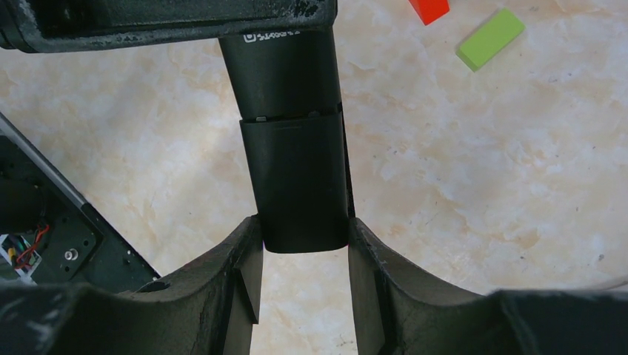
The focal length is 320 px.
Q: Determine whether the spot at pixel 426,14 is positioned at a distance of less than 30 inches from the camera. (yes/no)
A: yes
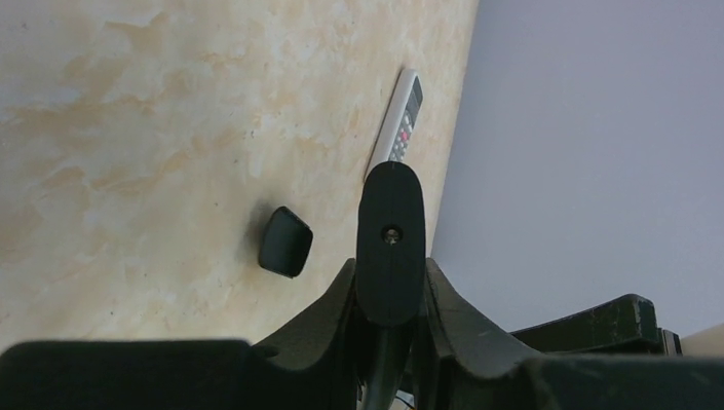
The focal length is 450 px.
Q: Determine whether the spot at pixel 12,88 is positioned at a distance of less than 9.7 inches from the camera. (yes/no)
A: yes
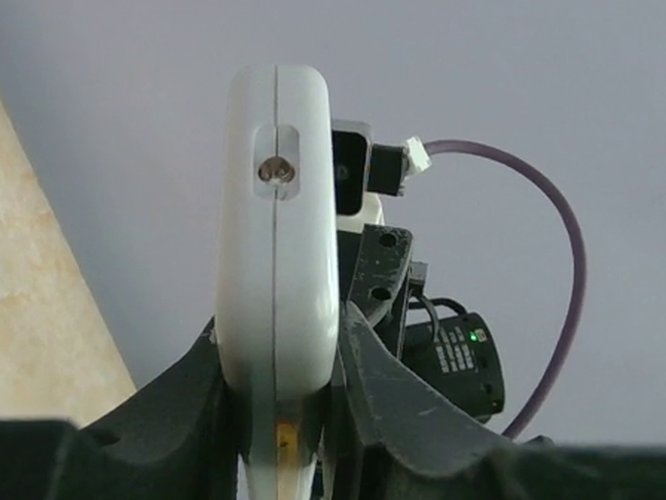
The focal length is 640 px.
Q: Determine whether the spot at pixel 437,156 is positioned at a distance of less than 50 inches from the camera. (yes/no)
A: yes
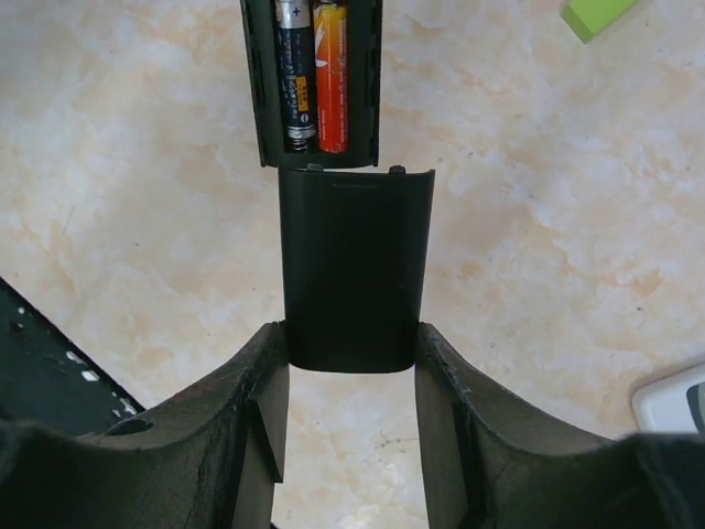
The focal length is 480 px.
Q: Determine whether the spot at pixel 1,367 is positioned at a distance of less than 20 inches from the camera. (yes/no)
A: yes
